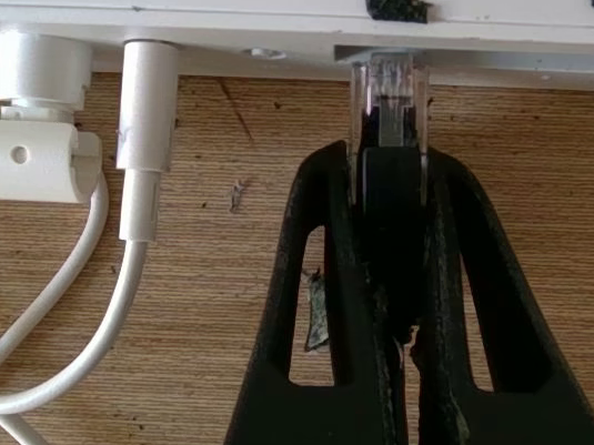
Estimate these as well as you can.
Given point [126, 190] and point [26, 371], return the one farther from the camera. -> point [26, 371]
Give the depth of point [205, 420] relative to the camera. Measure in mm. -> 153mm
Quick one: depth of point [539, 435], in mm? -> 80mm
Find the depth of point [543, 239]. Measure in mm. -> 151mm
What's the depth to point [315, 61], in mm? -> 131mm
